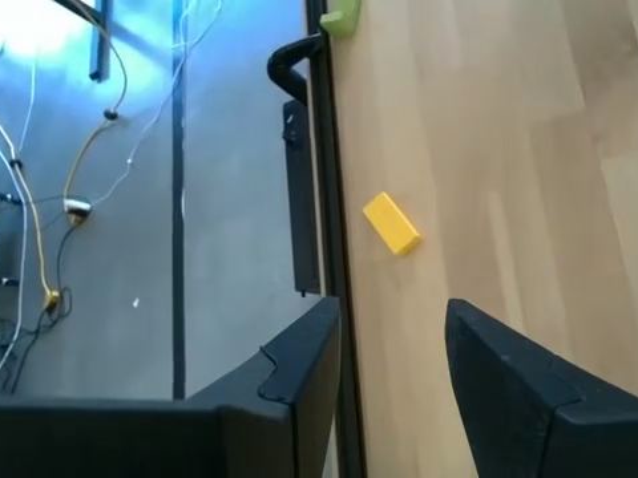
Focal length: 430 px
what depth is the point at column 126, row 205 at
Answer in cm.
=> about 216.5 centimeters
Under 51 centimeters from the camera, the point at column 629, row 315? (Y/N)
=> Y
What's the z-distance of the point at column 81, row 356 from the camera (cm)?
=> about 213.7 centimeters
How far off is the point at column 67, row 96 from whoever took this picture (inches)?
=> about 107.1 inches
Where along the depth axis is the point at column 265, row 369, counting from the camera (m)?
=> about 0.069 meters
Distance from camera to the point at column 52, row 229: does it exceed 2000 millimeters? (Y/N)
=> Y
